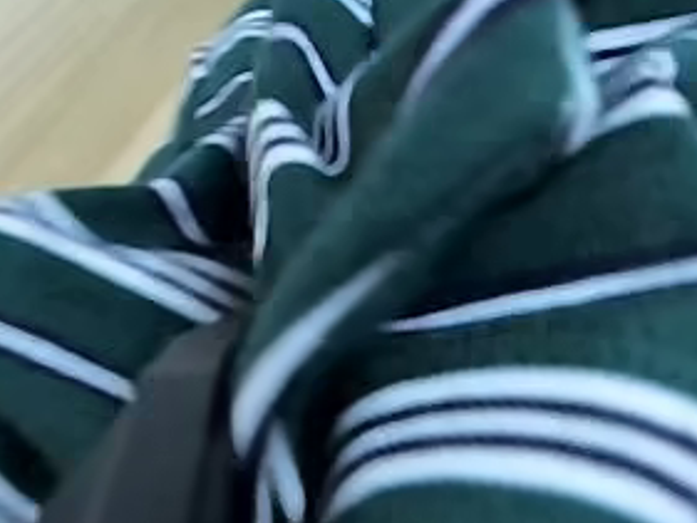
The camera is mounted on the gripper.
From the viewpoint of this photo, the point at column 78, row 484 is 60 mm away.
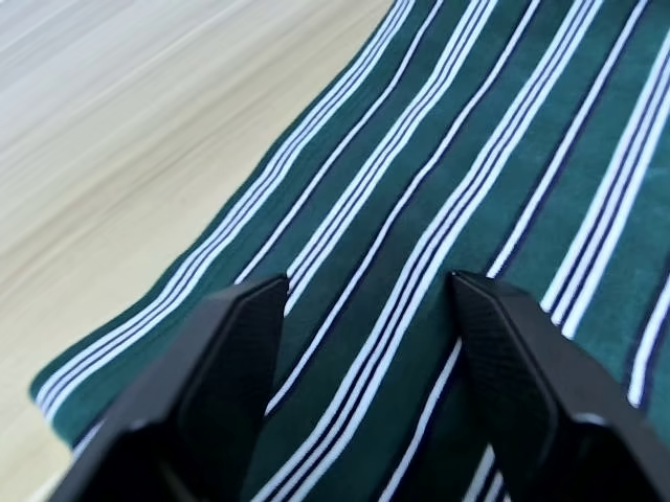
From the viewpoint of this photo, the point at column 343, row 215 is 117 mm away.
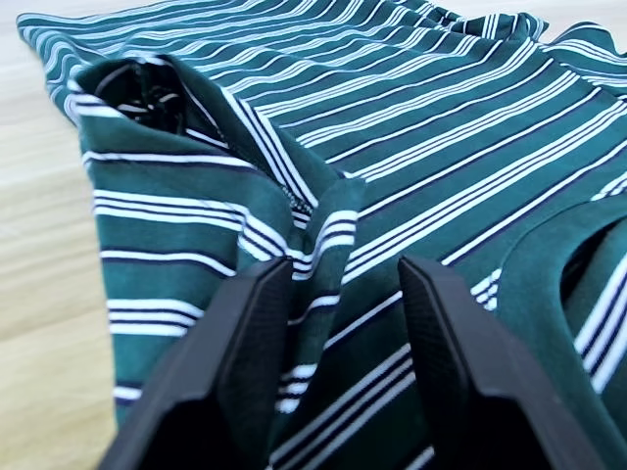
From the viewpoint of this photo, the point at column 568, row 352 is 96 mm away.
